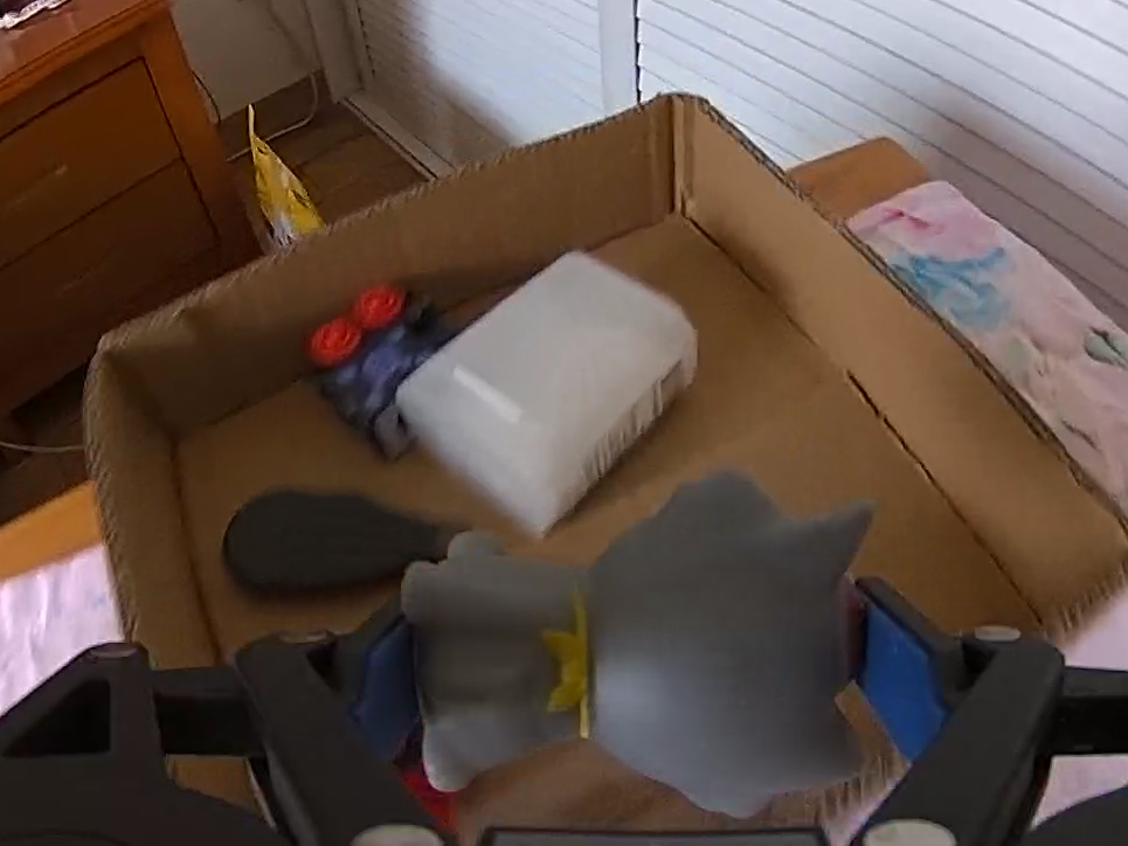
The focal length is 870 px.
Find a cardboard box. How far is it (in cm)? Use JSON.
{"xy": [835, 388], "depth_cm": 31.1}
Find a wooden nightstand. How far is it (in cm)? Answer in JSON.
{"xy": [55, 193], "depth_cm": 80.8}
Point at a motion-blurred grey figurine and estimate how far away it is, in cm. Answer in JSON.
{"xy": [698, 647], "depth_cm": 11.9}
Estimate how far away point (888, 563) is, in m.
0.27
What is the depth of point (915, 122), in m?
0.53
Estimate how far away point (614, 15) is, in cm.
70.7
